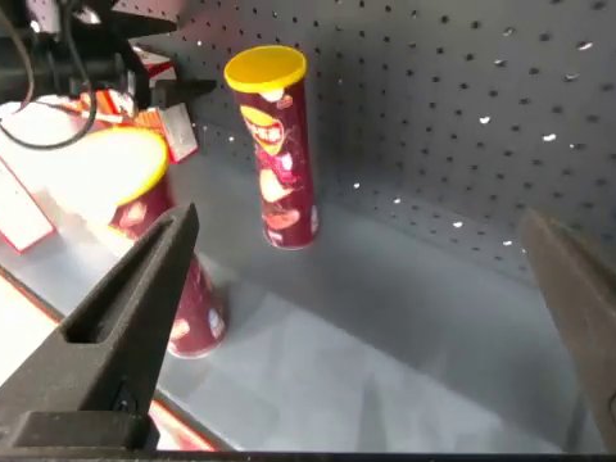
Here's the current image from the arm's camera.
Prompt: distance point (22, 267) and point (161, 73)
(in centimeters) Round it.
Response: It's about 30 cm.

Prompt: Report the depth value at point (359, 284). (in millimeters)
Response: About 470 mm from the camera.

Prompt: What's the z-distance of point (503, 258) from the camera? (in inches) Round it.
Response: Looks like 18 in.

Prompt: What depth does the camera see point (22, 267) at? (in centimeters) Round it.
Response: It's about 52 cm away.

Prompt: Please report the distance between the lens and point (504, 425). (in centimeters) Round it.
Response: That's 35 cm.

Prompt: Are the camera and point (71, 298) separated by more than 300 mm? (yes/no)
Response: Yes

